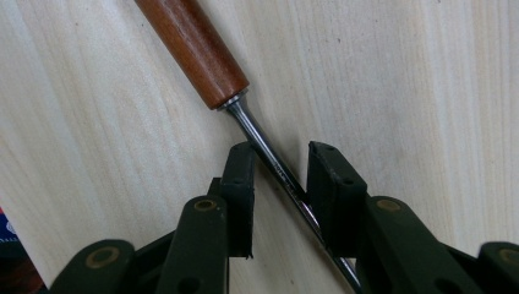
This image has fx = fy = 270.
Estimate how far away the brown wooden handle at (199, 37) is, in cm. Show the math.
Real span ~ 1.8 cm
Edges: (174, 56), (214, 28)
Span in pixels = sqrt((214 - 174)**2 + (56 - 28)**2) = 49 px
Distance from the camera = focal length * real span / span in pixels = 270 * 1.8 / 49 = 9.9 cm
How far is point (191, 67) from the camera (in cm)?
9.6
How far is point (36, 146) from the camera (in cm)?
10.9
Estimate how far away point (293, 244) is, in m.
0.127
